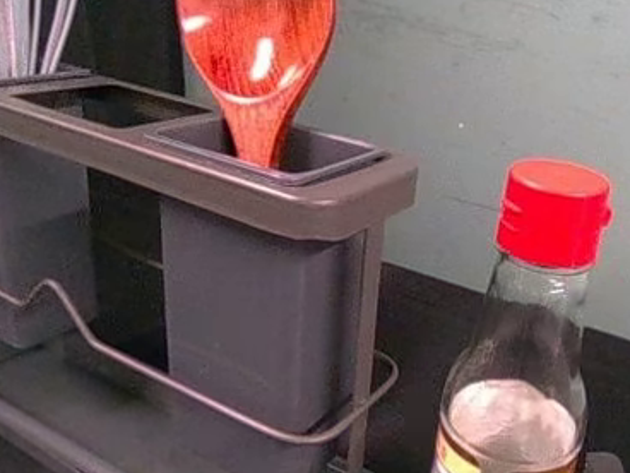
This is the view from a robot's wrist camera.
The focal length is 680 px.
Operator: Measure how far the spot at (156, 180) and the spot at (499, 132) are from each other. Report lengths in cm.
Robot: 60.5 cm
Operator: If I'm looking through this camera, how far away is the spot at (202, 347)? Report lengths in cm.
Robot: 24.3 cm
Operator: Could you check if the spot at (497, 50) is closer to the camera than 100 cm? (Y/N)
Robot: Y
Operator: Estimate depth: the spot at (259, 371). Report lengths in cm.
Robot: 22.7 cm
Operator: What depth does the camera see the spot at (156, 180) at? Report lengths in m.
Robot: 0.212 m
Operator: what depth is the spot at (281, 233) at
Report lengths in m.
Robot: 0.188 m
